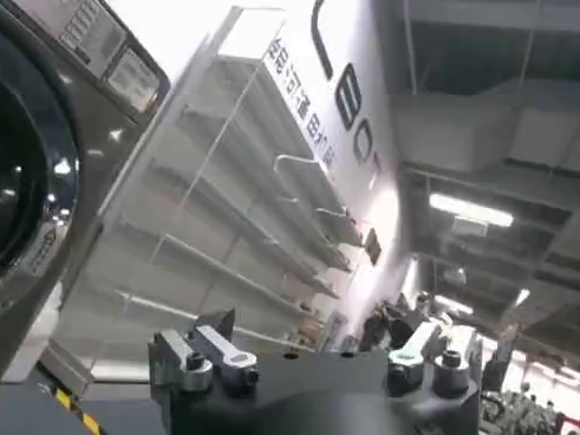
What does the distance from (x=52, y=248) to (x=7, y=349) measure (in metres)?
0.231

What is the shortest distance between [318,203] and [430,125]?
2245 mm

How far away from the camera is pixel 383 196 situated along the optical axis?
18.855 ft

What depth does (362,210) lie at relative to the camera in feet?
16.848

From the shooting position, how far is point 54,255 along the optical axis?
0.778 meters

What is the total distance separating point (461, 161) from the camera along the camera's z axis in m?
5.126

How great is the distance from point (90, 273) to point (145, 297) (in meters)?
0.430

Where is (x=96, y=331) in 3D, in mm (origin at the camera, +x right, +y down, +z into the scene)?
(-1005, 591, 2017)

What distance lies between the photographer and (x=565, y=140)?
172.75 inches

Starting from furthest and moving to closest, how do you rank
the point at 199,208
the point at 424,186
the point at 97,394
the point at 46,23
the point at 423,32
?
the point at 424,186 → the point at 423,32 → the point at 199,208 → the point at 97,394 → the point at 46,23

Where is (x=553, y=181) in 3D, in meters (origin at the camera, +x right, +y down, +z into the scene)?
(3.444, -0.470, 5.044)

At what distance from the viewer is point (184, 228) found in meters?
2.372

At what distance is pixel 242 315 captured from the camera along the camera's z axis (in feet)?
10.557

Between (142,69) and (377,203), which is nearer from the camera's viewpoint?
(142,69)

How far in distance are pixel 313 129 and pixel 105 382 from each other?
2490mm

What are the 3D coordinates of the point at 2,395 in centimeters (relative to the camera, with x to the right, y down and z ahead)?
(-103.3, 63.9, 139.1)

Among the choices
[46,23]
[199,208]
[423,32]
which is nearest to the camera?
[46,23]

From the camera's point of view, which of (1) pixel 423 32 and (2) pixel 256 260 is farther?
(1) pixel 423 32

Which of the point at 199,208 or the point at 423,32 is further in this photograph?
the point at 423,32

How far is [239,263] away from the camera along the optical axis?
3.005 meters

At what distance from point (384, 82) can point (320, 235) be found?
7.145 ft

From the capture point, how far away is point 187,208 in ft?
7.651

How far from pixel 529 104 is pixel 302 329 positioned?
3.532m
